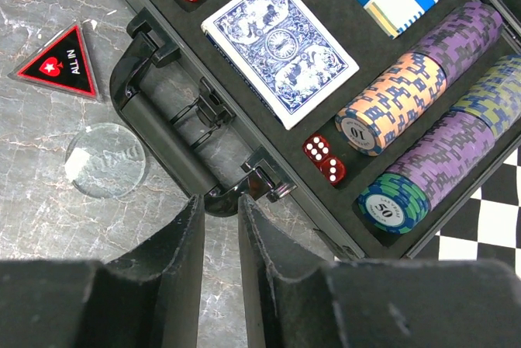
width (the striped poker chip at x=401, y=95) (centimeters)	3.7
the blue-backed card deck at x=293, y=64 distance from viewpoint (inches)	8.7
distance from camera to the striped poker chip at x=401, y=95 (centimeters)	21.7
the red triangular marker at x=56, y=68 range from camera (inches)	9.9
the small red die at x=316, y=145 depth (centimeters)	22.8
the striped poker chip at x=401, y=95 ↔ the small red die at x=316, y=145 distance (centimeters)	6.2
